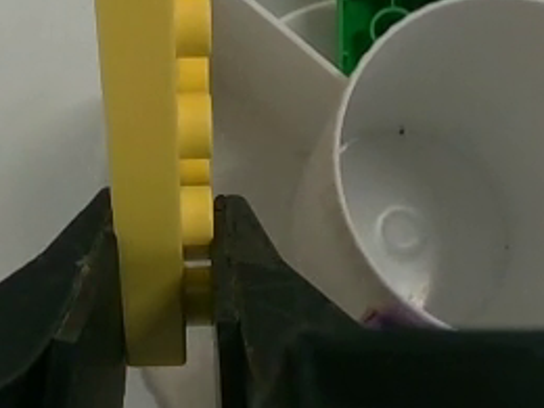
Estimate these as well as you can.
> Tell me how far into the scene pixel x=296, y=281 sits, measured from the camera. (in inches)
Approx. 4.0 in.
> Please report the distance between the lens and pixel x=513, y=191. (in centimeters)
Approx. 21.7 cm.
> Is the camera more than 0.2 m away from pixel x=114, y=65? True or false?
False.
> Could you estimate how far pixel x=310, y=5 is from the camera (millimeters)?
Approx. 216 mm.
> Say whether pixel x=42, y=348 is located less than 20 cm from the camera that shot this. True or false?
True.
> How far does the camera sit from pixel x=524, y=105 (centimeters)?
Approx. 18.3 cm.
